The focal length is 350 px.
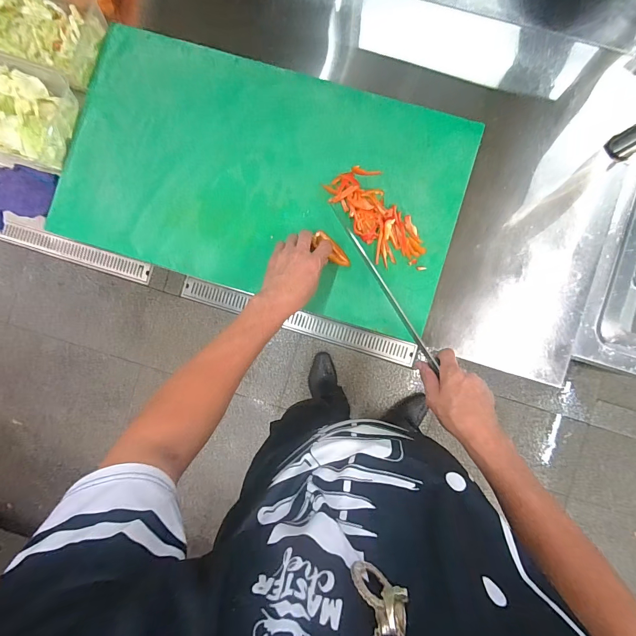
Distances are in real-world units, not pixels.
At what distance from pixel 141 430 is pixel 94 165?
50.7cm

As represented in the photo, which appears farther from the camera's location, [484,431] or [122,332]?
[122,332]

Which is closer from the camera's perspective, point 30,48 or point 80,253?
point 30,48

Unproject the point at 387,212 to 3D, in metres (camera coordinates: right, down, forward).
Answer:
(0.116, -0.177, 0.582)

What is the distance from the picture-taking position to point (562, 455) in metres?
1.327

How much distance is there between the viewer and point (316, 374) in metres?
1.334

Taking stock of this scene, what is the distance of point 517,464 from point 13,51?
3.390 feet

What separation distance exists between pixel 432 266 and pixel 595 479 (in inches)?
52.45

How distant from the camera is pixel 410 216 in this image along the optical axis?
58.7cm

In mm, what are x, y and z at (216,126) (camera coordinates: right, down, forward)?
(-181, -340, 616)

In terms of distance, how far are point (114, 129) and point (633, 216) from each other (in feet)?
3.069

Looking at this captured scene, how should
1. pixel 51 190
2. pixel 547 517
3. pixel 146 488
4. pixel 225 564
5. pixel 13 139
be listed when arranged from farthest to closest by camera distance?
pixel 51 190, pixel 13 139, pixel 547 517, pixel 146 488, pixel 225 564

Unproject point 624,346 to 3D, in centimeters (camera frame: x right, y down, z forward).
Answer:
(53.9, 5.0, 61.1)

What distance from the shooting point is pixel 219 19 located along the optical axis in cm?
69.3

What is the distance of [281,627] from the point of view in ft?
0.603

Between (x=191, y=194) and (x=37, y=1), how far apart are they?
440 mm

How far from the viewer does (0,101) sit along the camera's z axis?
1.955 feet

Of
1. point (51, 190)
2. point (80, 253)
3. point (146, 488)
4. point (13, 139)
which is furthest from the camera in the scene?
point (80, 253)

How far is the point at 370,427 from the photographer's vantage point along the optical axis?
0.408 metres

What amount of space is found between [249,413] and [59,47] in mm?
1172

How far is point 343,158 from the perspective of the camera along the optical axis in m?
0.603

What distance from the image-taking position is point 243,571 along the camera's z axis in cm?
22.4

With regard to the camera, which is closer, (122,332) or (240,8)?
(240,8)
